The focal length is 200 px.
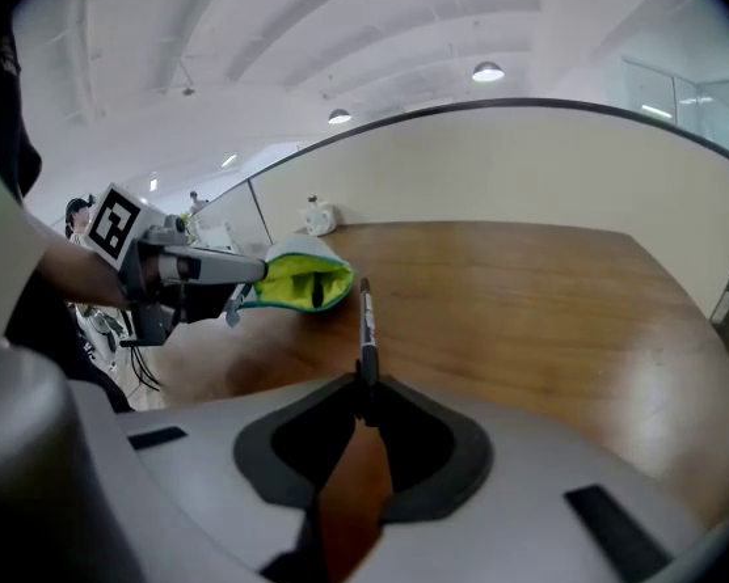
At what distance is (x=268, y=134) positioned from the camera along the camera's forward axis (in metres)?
3.565

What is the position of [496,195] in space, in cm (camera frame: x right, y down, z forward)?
(29.5, -21.1, 35.9)

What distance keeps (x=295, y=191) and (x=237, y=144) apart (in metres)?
4.762

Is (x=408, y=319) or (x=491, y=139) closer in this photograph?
(x=408, y=319)

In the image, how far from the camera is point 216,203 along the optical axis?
40.10 inches

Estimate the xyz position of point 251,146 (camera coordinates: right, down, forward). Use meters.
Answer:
(-2.689, -3.324, 3.556)

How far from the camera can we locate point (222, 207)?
1005 millimetres

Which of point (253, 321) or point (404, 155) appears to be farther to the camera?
point (404, 155)

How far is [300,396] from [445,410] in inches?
2.37

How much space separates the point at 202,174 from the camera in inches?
131.09

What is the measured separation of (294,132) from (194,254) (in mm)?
5582

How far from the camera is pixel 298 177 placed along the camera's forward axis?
607 mm

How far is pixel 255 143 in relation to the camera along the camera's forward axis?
355.6 cm

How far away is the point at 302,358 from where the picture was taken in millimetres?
200

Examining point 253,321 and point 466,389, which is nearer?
point 466,389

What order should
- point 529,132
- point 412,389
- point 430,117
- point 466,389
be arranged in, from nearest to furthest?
point 412,389 → point 466,389 → point 529,132 → point 430,117

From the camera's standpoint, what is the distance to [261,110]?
310.3cm

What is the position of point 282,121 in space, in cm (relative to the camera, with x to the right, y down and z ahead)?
(-198.5, -395.7, 351.4)

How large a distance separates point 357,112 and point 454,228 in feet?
19.426

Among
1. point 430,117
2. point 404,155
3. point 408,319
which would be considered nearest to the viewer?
point 408,319

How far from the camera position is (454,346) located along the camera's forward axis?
16.9 cm

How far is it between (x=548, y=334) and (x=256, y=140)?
18.302 ft

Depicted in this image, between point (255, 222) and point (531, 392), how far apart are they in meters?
1.120
